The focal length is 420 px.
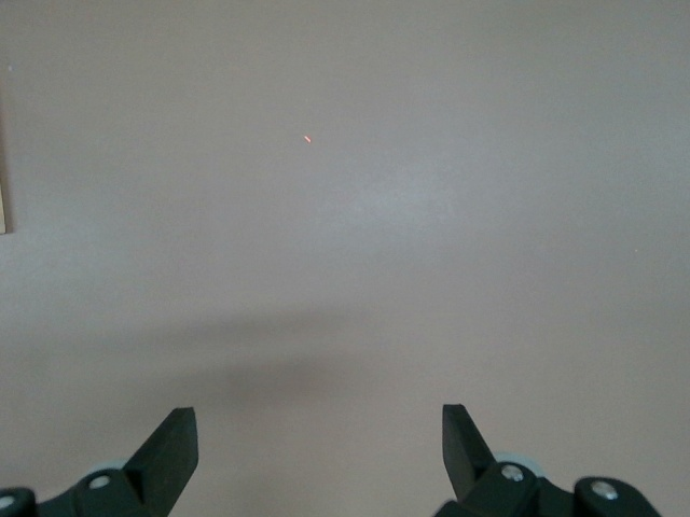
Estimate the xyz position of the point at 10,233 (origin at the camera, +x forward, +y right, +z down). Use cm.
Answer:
(55.7, -45.5, -3.7)

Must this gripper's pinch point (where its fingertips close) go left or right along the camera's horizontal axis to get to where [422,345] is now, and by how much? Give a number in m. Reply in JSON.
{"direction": "right", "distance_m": 0.113}

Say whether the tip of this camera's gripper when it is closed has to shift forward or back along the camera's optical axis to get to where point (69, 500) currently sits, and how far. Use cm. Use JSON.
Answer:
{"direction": "back", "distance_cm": 6.3}

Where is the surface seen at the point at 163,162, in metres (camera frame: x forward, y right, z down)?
(0.559, -0.248, -0.132)

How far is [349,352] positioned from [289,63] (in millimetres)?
401

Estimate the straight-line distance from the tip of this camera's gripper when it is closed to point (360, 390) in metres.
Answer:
0.430

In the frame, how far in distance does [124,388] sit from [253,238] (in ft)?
0.896

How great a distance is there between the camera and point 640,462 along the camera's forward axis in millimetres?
587

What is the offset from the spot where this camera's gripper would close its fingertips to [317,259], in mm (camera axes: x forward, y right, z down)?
(404, -30, -61)

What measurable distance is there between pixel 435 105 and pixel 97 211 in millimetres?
479

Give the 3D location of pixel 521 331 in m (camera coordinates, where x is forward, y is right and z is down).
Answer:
(0.577, 0.241, 0.099)

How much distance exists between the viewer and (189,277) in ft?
1.856

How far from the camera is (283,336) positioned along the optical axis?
22.48 inches

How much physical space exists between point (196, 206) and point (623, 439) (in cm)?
68.0

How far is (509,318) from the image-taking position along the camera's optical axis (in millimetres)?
576

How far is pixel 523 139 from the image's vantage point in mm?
567

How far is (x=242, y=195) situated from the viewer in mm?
563

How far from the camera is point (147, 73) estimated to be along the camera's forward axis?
555 mm

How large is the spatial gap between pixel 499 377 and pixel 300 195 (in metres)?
0.373

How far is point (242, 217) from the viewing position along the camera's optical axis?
1.851 ft

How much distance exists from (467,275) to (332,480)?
34.3cm

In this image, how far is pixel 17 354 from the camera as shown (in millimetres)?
564
